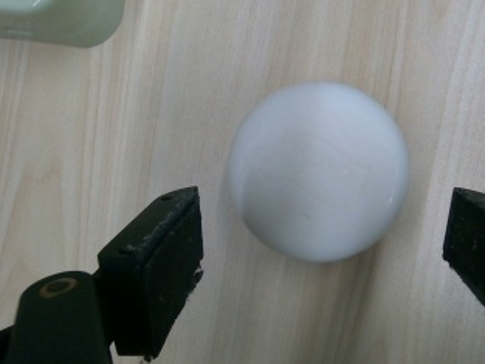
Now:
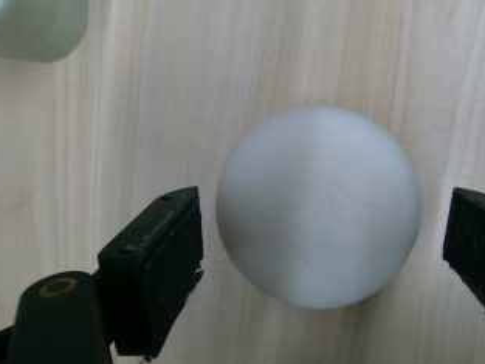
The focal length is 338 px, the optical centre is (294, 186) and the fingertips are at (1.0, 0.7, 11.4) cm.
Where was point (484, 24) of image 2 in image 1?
[470, 22]
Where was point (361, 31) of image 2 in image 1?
[363, 27]
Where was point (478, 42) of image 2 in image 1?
[465, 38]
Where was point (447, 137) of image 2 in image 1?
[437, 120]
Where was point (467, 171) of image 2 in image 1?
[455, 152]
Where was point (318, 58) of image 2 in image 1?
[324, 48]
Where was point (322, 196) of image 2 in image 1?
[322, 156]
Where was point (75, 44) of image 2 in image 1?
[111, 31]
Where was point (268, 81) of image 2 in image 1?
[279, 68]
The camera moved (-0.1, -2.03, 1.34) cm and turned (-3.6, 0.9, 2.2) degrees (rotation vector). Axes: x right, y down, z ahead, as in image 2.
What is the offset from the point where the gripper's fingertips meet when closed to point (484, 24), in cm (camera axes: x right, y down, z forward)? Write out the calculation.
In image 1: (470, 22)
Lens distortion: small
Without the rotation = (470, 22) rotated by (3.6, -0.9, -2.2) degrees = (462, -10)
Shift in y = -10 - 24 = -34 px
Pixels from centre = -10 - 186 = -196 px
Depth = (focal length * move down - pixels from centre * move ahead) / shift = (338 * (-2.03) - (-196) * 1.34) / (-34) = (-686.14 - (-262.64)) / (-34) = -423.5 / (-34) = 12.5 cm
Right of the camera = (x - centre x) * depth / focal length = (484 - 294) * 12.5 / 338 = 7.0 cm
Down from the camera = (y - centre y) * depth / focal length = (24 - 186) * 12.5 / 338 = -6.0 cm
Offset = (right, down, depth) - fingertips = (7.0, -6.0, 12.5) - (1.0, 0.7, 11.4) = (6.0, -6.7, 1.1) cm
Between the fingers? no
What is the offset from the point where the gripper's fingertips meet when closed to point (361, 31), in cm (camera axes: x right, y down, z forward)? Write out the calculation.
In image 1: (363, 27)
Lens distortion: small
Without the rotation = (363, 27) rotated by (3.6, -0.9, -2.2) degrees = (353, -2)
Shift in y = -2 - 31 = -33 px
Pixels from centre = -2 - 186 = -188 px
Depth = (focal length * move down - pixels from centre * move ahead) / shift = (338 * (-2.03) - (-188) * 1.34) / (-33) = (-686.14 - (-251.92)) / (-33) = -434.22 / (-33) = 13.2 cm
Right of the camera = (x - centre x) * depth / focal length = (361 - 294) * 13.2 / 338 = 2.6 cm
Down from the camera = (y - centre y) * depth / focal length = (31 - 186) * 13.2 / 338 = -6.1 cm
Offset = (right, down, depth) - fingertips = (2.6, -6.1, 13.2) - (1.0, 0.7, 11.4) = (1.6, -6.8, 1.8) cm
Between the fingers? no
